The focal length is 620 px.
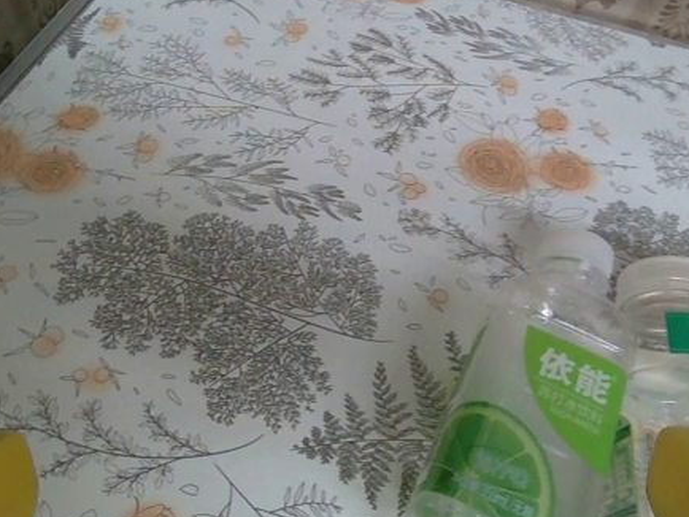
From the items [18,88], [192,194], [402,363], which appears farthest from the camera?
[18,88]

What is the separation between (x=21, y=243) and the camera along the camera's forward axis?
0.296 meters

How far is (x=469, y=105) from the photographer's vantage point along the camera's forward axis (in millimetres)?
373

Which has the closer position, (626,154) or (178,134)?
(178,134)

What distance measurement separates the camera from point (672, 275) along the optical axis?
0.266m

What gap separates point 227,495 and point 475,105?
258 mm

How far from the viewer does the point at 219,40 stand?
38.2cm

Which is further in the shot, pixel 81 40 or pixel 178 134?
pixel 81 40

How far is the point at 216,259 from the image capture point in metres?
0.302

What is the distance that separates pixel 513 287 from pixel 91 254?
19.7cm

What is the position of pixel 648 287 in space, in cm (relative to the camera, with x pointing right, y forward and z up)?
(12.8, 26.4, -1.2)

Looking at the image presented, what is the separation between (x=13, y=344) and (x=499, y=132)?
279mm

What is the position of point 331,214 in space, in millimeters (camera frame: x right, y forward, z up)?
(-7, 322, 23)

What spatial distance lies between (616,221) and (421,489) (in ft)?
0.651

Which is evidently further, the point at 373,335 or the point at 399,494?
the point at 373,335

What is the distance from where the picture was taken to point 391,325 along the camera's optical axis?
0.960 feet

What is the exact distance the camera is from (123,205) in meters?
0.313

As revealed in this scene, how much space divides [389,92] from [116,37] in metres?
0.174

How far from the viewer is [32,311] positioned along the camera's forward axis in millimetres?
279

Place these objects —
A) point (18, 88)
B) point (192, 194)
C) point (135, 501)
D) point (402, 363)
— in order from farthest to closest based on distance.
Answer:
point (18, 88), point (192, 194), point (402, 363), point (135, 501)

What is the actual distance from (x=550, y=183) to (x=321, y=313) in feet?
0.502

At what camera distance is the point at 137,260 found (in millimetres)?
297

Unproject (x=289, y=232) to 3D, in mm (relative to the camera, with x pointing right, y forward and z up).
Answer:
(-28, 314, 14)
